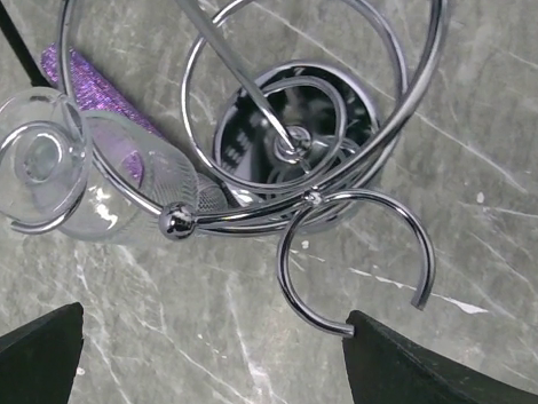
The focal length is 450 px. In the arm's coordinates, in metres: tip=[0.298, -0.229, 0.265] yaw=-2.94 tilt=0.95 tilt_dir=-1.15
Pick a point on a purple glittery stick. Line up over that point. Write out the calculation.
Purple glittery stick: pixel (97, 93)
Spot straight below the gripper: (308, 296)
Error right in the picture ≈ -0.188 m
Error up in the picture ≈ 0.182 m
Picture right, in the arm's axes = (cos(yaw), sin(yaw)) = (cos(-2.94), sin(-2.94)) = (-0.980, -0.200)
Picture up, in the arm's axes = (-sin(yaw), cos(yaw)) = (0.200, -0.980)
Move = error right × picture right + error up × picture up = -0.188 × (-0.980, -0.200) + 0.182 × (0.200, -0.980) = (0.221, -0.141) m
Target = tip + move = (0.298, -0.229) + (0.221, -0.141) = (0.519, -0.370) m
Length of the move = √(0.221² + (-0.141)²) = 0.262 m
Lined up before moving (within 0.02 m)? 0.262 ≥ 0.02, so no
